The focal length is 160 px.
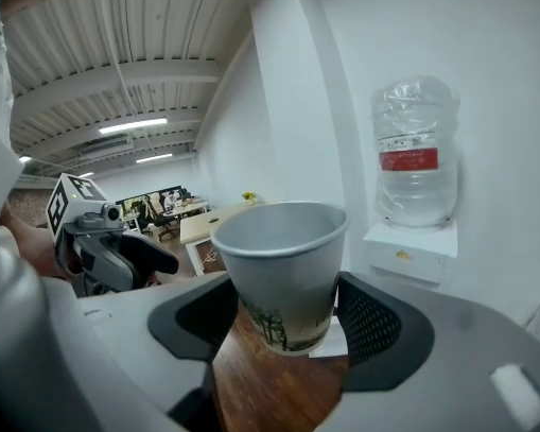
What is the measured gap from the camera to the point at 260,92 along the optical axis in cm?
141.9

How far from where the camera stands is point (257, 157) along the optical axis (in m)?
1.844

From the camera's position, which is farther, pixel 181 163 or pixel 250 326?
pixel 181 163

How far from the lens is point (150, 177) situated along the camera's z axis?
514.0 centimetres

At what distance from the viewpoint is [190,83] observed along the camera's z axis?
2.239 m

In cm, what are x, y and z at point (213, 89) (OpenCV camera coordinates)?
(-109.8, -225.8, 236.8)

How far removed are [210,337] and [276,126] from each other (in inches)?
44.65

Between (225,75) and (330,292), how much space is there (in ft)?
8.748

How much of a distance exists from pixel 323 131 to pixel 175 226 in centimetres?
514.1

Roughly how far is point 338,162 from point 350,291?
0.734 m

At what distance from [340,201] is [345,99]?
1.851 ft

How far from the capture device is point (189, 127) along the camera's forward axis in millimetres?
4632

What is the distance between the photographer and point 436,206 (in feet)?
1.041

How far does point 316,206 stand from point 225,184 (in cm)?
325.2

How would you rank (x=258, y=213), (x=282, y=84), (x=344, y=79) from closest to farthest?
(x=258, y=213) → (x=344, y=79) → (x=282, y=84)

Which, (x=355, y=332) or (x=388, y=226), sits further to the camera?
(x=388, y=226)

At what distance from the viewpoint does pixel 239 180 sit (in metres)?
2.505

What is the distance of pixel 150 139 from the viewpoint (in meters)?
4.382

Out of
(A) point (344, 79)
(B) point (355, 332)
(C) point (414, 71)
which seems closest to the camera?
(B) point (355, 332)

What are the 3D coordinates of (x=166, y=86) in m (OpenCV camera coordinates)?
(-1.952, -2.225, 2.108)

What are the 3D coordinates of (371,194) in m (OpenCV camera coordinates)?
(0.594, -0.115, 0.819)

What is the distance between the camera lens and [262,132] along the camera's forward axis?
5.255 ft

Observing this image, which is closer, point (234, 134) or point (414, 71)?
point (414, 71)
